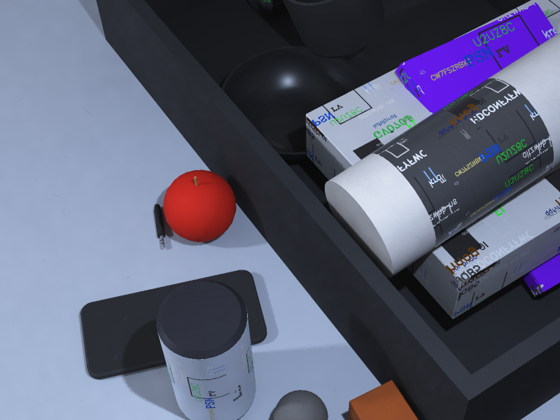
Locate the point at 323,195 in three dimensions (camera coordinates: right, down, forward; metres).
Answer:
(0.041, -0.014, 0.871)

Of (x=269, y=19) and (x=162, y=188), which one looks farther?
(x=269, y=19)

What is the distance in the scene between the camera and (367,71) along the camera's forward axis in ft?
3.187

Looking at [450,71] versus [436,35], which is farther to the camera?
[436,35]

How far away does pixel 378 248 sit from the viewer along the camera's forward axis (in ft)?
2.221

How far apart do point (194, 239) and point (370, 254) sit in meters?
0.188

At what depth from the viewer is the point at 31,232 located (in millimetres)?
859

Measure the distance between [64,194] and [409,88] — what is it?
34.7cm

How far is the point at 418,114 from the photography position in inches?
31.40

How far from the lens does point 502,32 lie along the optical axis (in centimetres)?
84.1

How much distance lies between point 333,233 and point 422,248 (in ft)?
0.227

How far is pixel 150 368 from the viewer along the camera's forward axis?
2.517 feet

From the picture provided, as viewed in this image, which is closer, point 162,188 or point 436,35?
point 162,188

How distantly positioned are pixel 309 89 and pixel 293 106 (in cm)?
2.5

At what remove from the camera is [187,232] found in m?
0.812

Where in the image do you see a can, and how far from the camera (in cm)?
(208, 350), 63.8 cm

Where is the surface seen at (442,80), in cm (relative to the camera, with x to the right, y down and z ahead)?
(14.5, -11.6, 81.0)

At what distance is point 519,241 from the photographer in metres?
0.713
